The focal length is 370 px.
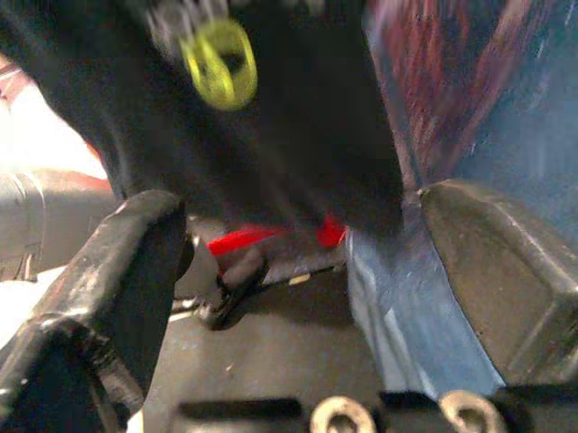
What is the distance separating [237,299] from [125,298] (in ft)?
2.542

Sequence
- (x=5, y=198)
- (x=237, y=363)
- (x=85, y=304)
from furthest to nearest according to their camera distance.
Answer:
(x=237, y=363) > (x=5, y=198) > (x=85, y=304)

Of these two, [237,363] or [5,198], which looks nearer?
[5,198]

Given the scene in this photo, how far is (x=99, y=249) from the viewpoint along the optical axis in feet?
0.213

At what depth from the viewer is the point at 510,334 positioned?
6.8 cm

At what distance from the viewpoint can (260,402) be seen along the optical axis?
50 millimetres

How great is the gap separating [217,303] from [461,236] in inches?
29.55

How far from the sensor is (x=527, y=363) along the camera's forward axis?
2.55 inches

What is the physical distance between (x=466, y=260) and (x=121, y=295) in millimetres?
71

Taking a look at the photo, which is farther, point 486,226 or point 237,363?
point 237,363

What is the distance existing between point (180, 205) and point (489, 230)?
0.220 feet

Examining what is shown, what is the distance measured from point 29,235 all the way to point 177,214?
222 mm

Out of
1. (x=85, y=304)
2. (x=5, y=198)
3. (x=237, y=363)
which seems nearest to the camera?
(x=85, y=304)

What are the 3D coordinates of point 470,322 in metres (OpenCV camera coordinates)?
(0.041, 0.025, 0.082)

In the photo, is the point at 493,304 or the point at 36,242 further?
the point at 36,242

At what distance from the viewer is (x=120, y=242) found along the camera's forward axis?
2.61 inches

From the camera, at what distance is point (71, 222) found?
27.0cm

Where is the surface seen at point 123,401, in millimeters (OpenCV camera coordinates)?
(-30, 34, 65)

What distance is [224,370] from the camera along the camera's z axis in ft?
2.387

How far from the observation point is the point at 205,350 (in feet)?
2.495

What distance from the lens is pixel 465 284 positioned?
83 mm

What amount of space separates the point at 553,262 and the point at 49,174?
0.306 metres

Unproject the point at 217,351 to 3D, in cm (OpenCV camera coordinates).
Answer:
(-14.8, 28.8, 75.3)
